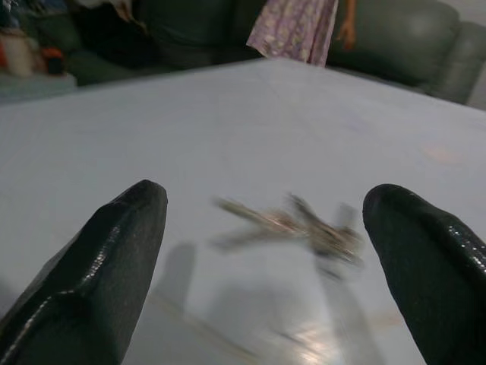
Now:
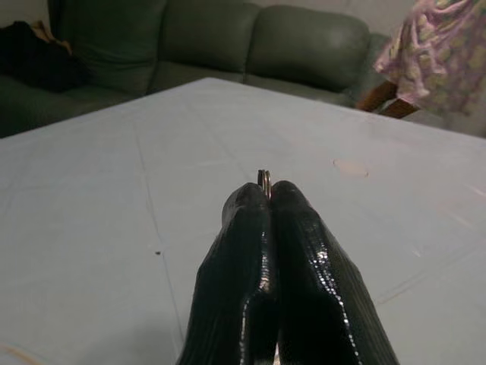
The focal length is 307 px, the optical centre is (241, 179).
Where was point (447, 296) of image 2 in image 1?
out of view
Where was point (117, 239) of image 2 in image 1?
[198, 188]
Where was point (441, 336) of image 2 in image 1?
out of view
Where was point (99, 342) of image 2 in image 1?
[183, 279]
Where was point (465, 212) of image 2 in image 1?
out of view
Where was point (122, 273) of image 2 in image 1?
[204, 219]
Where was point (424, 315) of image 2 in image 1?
out of view
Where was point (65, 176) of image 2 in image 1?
[147, 127]
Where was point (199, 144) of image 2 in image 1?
[274, 114]
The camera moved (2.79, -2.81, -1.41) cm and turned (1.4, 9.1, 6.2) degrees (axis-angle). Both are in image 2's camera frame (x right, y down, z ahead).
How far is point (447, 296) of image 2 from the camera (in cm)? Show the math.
Same point in image 1: out of view, so can't triangulate
Depth by eye ≈ 23.4 cm
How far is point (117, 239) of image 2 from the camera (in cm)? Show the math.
Same point in image 1: (198, 188)
Lens distortion: small
Without the rotation = (198, 188) rotated by (-1.4, -9.1, -6.2) degrees = (148, 203)
Disparity in y = 203 - 239 = -36 px
Pixels from centre = 203 - 179 = 24 px
Depth = (focal length × move down - pixels from centre × move ahead) / disparity = (307 × (-2.81) - 24 × (-1.41)) / (-36) = (-862.67 - (-33.84)) / (-36) = -828.83 / (-36) = 23.0 cm
